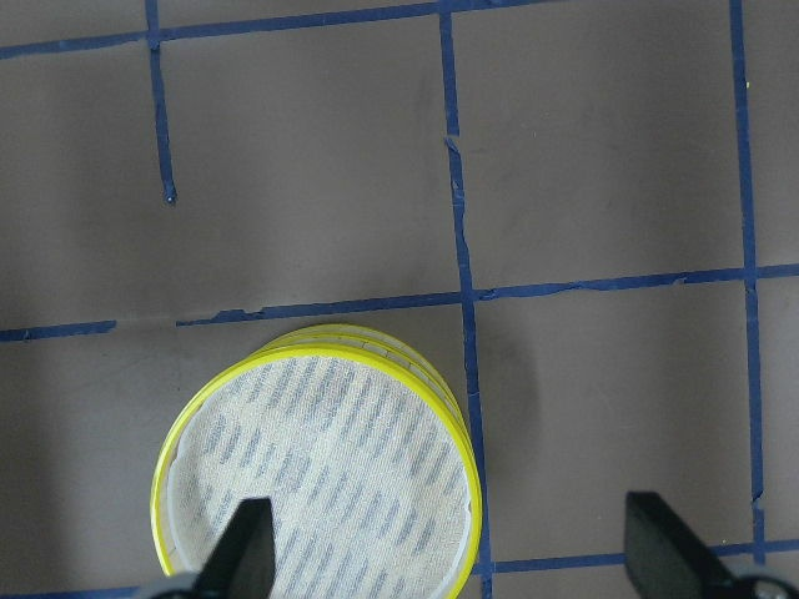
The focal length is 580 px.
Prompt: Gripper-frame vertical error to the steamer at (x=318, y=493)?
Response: 110mm down

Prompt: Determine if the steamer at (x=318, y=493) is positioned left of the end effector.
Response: Yes

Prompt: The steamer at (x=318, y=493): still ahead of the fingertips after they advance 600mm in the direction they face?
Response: No

